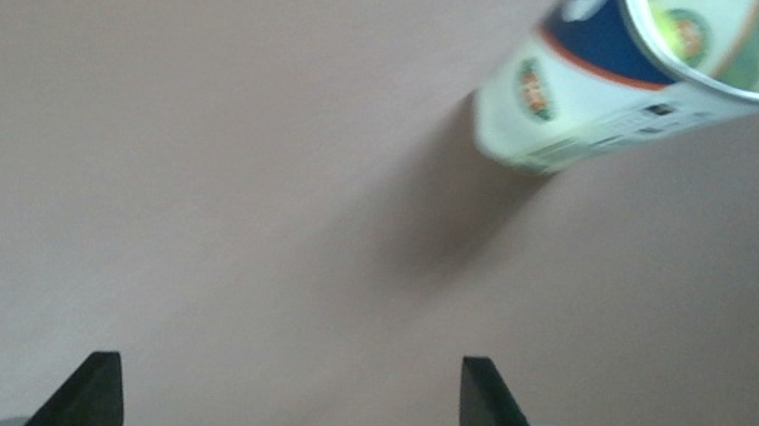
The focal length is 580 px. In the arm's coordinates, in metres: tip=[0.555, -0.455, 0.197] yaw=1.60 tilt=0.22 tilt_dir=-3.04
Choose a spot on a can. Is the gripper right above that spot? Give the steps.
Can: at (629, 82)
Where the gripper would land: (318, 311)
Error right in the image ~ 0.117 m
Error up in the image ~ 0.096 m
Image right, in the arm's axes = (cos(yaw), sin(yaw)) = (cos(1.60), sin(1.60)) = (-0.029, 1.000)
Image up, in the arm's axes = (-sin(yaw), cos(yaw)) = (-1.000, -0.029)
Move = error right * image right + error up * image up = 0.117 * (-0.029, 1.000) + 0.096 * (-1.000, -0.029) = (-0.099, 0.114) m
New position = tip + move = (0.555, -0.455) + (-0.099, 0.114) = (0.456, -0.341) m
Length of the move = sqrt((-0.099)**2 + 0.114**2) = 0.151 m
Lined up (within 0.02 m)? 0.151 >= 0.02, so no
